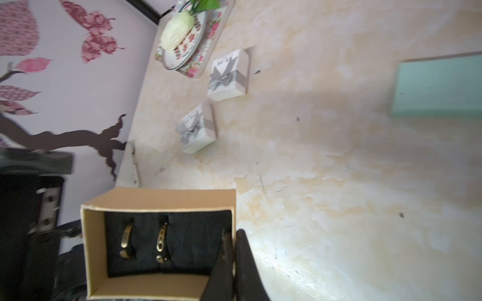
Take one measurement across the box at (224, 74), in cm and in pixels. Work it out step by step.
Real size ≈ 7.5 cm
Opposite edges: (210, 74), (247, 76)
Apparent size = sqrt((247 - 210)^2 + (76 - 74)^2) = 37 px
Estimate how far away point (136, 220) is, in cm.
9.5
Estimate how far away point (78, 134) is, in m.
0.573
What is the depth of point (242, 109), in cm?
32.0
